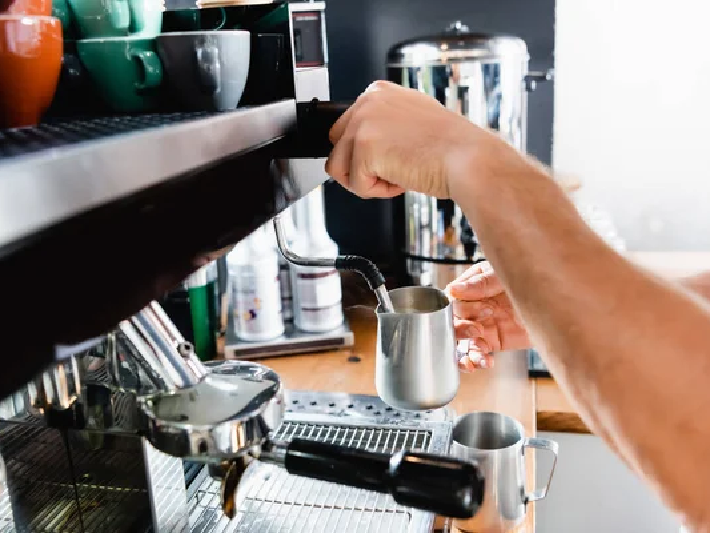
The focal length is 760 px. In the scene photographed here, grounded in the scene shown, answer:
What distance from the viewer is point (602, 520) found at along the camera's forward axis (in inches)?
50.3

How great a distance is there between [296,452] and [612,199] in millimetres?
1407

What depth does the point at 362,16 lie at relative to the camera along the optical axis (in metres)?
1.62

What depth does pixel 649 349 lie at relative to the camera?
0.43 metres

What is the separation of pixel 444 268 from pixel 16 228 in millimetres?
1133

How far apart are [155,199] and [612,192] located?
151 centimetres

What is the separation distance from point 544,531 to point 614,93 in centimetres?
93

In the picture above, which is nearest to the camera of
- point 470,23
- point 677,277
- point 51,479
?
point 51,479

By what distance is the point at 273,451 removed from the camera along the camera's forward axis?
47 cm

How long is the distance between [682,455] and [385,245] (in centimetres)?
129

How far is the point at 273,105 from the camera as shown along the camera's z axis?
506mm

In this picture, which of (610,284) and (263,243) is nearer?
(610,284)

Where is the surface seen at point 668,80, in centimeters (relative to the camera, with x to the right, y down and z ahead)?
(67, -40, 162)

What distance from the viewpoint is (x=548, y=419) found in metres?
1.17

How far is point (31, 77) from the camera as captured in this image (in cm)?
39

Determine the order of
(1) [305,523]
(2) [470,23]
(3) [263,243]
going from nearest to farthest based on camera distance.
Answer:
1. (1) [305,523]
2. (3) [263,243]
3. (2) [470,23]

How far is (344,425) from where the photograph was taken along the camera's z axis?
3.00ft

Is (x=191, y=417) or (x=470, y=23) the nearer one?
(x=191, y=417)

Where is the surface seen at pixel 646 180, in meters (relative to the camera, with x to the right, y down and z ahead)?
(0.65, -0.19, 1.67)

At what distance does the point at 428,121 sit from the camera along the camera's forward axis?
0.59 meters

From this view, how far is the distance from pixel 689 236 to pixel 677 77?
1.14 feet

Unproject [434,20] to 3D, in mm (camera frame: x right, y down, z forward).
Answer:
(169, -519, 1597)

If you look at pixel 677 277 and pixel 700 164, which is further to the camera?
pixel 700 164
